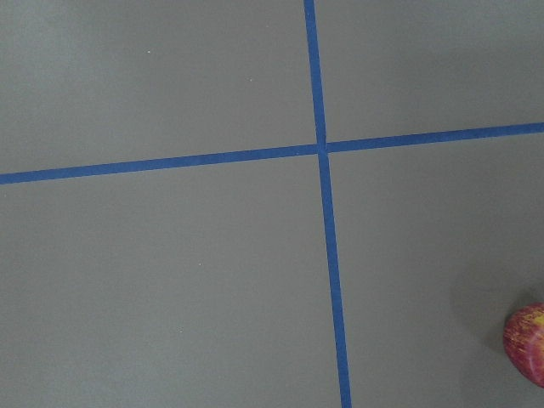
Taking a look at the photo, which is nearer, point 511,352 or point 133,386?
point 511,352

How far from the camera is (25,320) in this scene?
1.300 ft

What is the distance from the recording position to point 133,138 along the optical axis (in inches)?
15.44

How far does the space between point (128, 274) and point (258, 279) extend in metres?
0.130

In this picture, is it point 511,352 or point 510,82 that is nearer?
point 511,352

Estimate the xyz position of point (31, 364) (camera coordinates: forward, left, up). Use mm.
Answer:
(397, 243, -160)

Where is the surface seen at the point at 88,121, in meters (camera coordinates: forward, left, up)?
(0.393, 0.182, 0.084)

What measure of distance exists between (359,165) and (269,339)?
194 millimetres

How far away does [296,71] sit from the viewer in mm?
388

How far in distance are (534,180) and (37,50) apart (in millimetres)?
508

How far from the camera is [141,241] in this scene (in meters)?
0.393

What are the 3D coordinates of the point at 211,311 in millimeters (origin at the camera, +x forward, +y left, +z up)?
(393, 60, -105)

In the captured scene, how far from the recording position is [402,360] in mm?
390

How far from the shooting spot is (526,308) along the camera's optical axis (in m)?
0.368

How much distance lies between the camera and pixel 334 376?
1.284 ft

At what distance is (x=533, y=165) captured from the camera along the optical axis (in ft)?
1.263

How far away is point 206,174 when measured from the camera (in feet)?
1.283

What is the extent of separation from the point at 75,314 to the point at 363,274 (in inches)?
11.44

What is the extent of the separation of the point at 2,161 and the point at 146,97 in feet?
0.522

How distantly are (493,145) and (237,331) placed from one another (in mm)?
311
